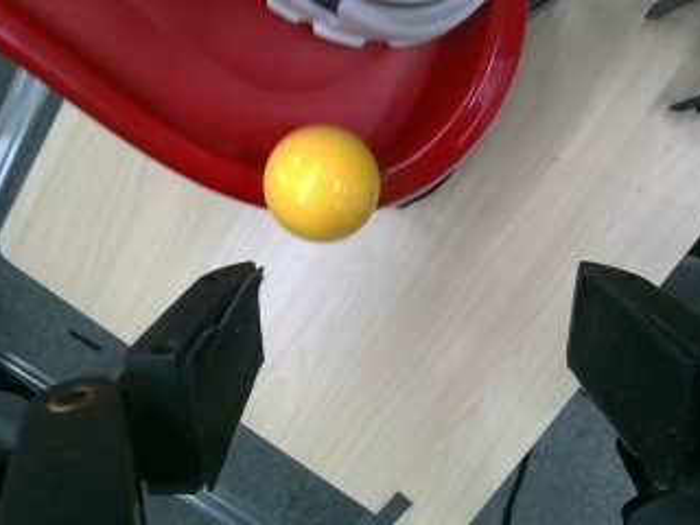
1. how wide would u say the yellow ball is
About 1.2 inches
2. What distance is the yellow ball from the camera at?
About 4.6 inches
